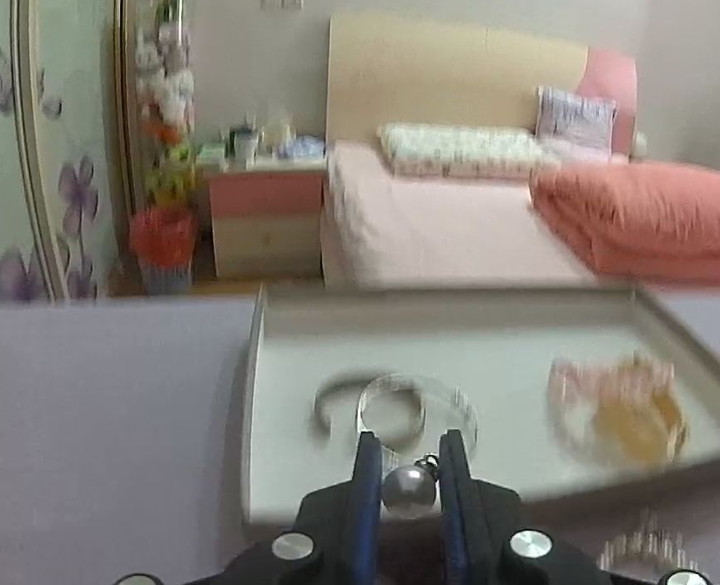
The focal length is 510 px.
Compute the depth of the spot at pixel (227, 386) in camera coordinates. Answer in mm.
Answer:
It's about 331 mm away.
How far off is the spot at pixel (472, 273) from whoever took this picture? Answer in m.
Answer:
That's 1.187 m.
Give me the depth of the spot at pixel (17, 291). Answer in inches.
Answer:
Roughly 46.6 in.
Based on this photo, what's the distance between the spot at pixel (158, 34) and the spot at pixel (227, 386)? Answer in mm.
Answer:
Estimated: 1880 mm.
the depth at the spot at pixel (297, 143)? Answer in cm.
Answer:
About 205.3 cm from the camera.
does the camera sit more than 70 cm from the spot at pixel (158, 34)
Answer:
yes
